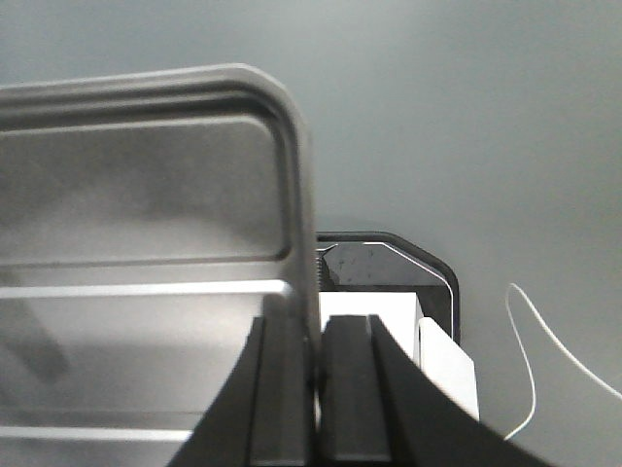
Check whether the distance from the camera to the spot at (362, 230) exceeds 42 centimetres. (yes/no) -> Yes.
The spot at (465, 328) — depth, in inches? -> 47.5
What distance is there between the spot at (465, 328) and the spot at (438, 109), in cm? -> 59.5
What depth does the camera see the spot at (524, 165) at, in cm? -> 89.7
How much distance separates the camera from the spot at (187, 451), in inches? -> 2.9
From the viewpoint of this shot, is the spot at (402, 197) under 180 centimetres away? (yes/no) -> Yes.
